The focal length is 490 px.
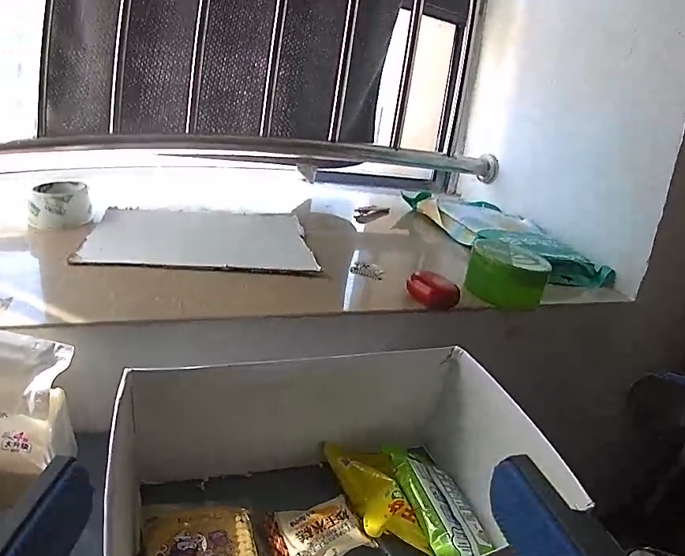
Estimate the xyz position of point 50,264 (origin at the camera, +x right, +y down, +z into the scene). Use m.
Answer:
(-0.308, -0.019, 0.449)

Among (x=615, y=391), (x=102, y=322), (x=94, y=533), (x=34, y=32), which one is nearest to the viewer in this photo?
(x=94, y=533)

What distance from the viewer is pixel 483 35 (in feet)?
3.136

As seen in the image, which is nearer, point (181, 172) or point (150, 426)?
point (150, 426)

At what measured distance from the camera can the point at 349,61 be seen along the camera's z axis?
2.616ft

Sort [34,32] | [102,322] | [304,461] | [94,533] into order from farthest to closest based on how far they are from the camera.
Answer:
1. [34,32]
2. [304,461]
3. [102,322]
4. [94,533]

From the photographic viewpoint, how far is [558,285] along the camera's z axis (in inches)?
25.77

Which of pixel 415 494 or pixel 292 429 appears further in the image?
pixel 292 429

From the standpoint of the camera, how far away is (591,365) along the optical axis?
0.674 m

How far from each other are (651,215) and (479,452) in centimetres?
50.9

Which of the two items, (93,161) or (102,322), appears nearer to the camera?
(102,322)

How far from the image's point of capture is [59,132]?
66.2 centimetres

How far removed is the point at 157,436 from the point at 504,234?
1.927ft

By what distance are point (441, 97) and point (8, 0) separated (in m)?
0.848

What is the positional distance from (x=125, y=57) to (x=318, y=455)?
0.653 meters

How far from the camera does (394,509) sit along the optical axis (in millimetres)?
339

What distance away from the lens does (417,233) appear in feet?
2.487

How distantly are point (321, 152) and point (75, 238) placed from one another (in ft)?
1.514

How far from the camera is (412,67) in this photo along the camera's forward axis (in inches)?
33.01

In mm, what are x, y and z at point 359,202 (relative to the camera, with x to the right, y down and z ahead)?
(32, -137, 873)

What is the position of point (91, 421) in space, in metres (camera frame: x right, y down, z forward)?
(-0.230, 0.130, 0.390)

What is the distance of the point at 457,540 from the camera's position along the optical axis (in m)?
0.312

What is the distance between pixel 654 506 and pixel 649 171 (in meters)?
1.019
